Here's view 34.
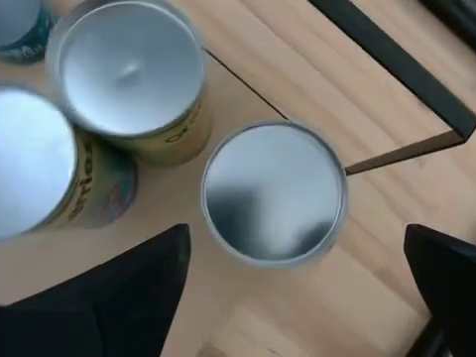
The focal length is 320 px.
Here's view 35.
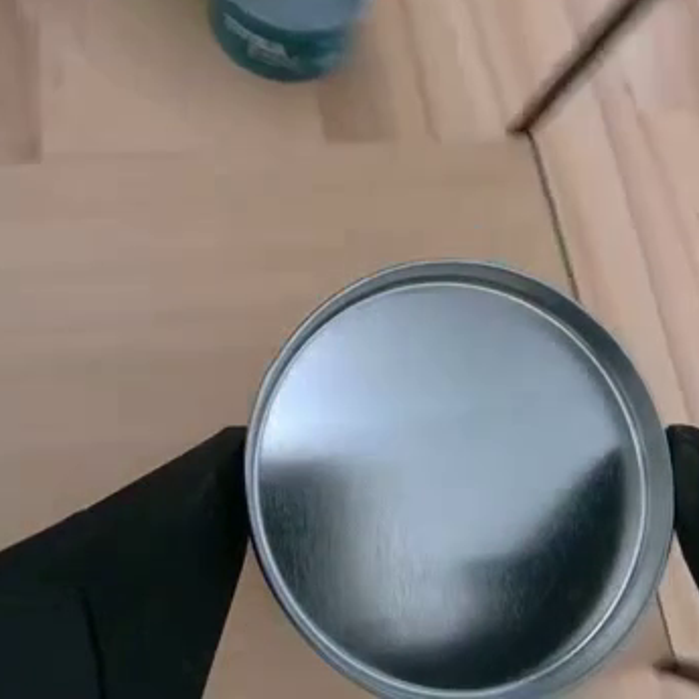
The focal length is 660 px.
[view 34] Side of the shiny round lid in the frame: left.
